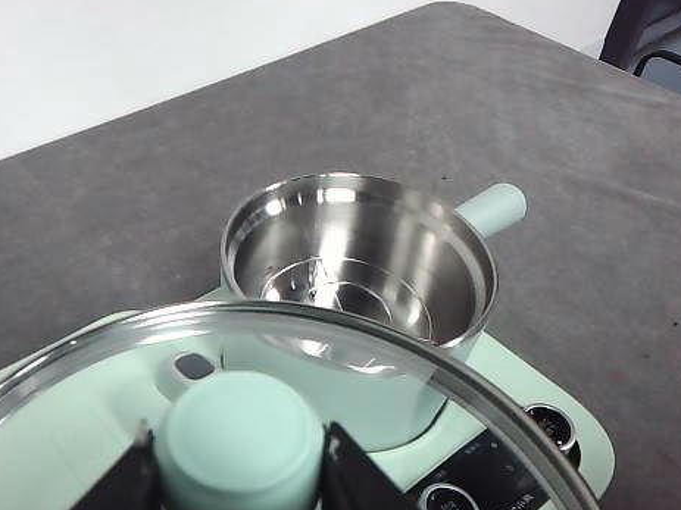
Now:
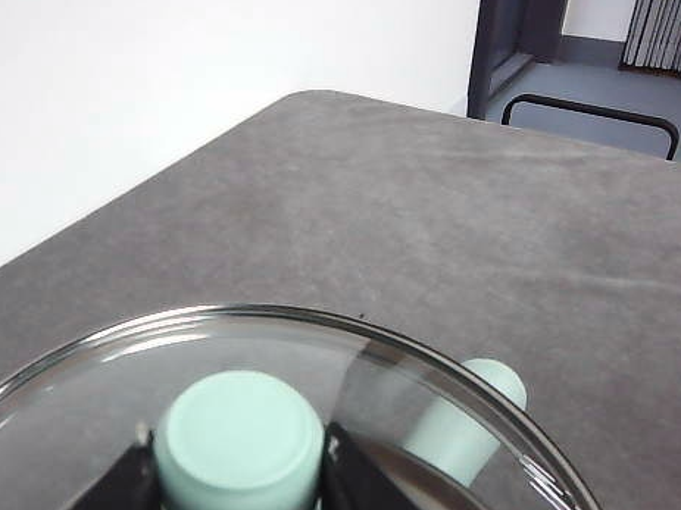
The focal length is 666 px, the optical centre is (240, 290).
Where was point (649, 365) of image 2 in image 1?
[640, 250]
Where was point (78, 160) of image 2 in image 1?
[260, 22]
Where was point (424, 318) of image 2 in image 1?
[489, 188]
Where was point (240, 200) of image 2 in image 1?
[374, 80]
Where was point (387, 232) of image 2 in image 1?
[482, 126]
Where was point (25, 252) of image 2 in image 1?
[208, 84]
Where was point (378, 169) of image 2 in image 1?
[491, 78]
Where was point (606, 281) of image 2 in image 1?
[637, 193]
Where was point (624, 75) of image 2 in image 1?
out of view
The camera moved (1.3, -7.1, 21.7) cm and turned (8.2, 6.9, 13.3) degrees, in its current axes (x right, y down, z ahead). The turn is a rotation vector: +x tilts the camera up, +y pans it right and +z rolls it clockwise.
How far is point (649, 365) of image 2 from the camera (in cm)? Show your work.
Same point in image 1: (640, 250)
Lens distortion: small
Corrected for the turn = (640, 250) rotated by (-8.2, -6.9, -13.3) degrees = (528, 268)
Shift in x = 528 - 649 = -121 px
Pixels from centre = 528 - 240 = 288 px
Depth = (focal length · move right - pixels from centre · move ahead) / shift = (666 · 1.3 - 288 · 21.7) / (-121) = (865.8 - 6249.6) / (-121) = -5383.8 / (-121) = 44.5 cm
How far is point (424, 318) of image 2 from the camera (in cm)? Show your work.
Same point in image 1: (489, 188)
Lens distortion: small
Corrected for the turn = (489, 188) rotated by (-8.2, -6.9, -13.3) degrees = (381, 243)
Shift in y = 243 - 318 = -75 px
Pixels from centre = 243 - 290 = -47 px
Depth = (focal length · move down - pixels from centre · move ahead) / shift = (666 · (-7.1) - (-47) · 21.7) / (-75) = (-4728.6 - (-1019.9)) / (-75) = -3708.7 / (-75) = 49.4 cm
